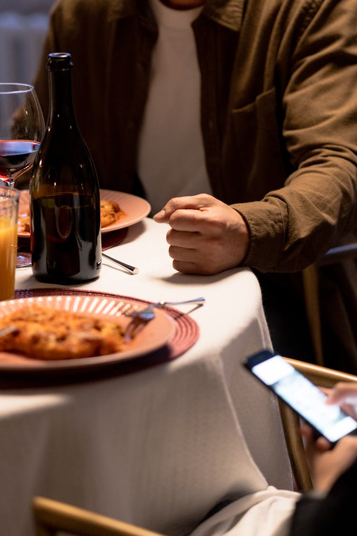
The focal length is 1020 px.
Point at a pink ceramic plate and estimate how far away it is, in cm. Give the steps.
Position in the image: (123, 200)
Edges: (18, 209), (150, 208)
Size in pixels = √((150 - 18)² + (209 - 208)²) = 132 px
Real size ≈ 21.4 cm
Depth = focal length · real size / size in pixels = 1020 · 21.4 / 132 = 165.4 cm
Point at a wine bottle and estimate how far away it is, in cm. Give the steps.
Position in the image: (64, 191)
Edges: (60, 52), (66, 282)
Size in pixels = √((66 - 60)² + (282 - 52)²) = 230 px
Real size ≈ 30.0 cm
Depth = focal length · real size / size in pixels = 1020 · 30.0 / 230 = 133.0 cm
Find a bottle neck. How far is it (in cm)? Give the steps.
Position in the image: (61, 96)
Edges: (59, 69), (67, 125)
Size in pixels = √((67 - 59)² + (125 - 69)²) = 57 px
Real size ≈ 7.2 cm
Depth = focal length · real size / size in pixels = 1020 · 7.2 / 57 = 128.8 cm
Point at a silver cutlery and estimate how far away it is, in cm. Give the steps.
Position in the image: (150, 314)
Edges: (125, 328), (202, 297)
Size in pixels = √((202 - 125)² + (328 - 297)²) = 83 px
Real size ≈ 9.4 cm
Depth = focal length · real size / size in pixels = 1020 · 9.4 / 83 = 115.5 cm
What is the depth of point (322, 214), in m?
1.57
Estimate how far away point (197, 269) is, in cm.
137.6
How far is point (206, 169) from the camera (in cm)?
204.1
